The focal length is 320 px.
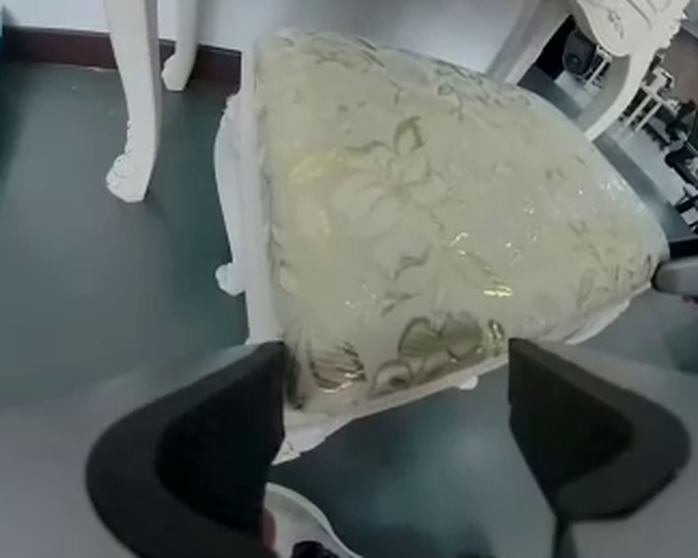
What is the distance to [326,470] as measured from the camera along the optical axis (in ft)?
1.642

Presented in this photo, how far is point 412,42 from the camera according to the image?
2.440 feet

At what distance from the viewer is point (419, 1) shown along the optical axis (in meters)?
0.633

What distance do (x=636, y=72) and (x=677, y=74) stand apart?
5736mm

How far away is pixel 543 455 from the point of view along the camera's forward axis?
7.6cm

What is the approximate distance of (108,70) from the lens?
2.178 feet

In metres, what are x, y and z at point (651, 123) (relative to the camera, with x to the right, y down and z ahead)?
(4.804, -2.203, 3.416)

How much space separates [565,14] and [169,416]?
1085 millimetres

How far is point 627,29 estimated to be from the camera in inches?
13.14

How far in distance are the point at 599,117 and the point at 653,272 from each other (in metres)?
0.598

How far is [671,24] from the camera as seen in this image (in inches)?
12.83

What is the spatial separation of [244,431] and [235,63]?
3.037 ft

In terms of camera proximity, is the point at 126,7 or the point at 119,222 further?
the point at 119,222

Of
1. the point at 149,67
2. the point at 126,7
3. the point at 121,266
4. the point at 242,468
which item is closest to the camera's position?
the point at 242,468

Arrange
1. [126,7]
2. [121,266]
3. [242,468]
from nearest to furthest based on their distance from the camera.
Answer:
[242,468], [126,7], [121,266]

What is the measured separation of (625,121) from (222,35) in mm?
5502

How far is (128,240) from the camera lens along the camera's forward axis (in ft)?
1.737

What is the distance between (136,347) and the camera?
0.469 metres

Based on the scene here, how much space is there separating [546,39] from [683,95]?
5.654 meters

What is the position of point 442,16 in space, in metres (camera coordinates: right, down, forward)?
(0.242, -0.714, 0.675)

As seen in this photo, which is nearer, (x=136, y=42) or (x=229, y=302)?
(x=136, y=42)

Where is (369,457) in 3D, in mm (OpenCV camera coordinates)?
(26, 292, 525)
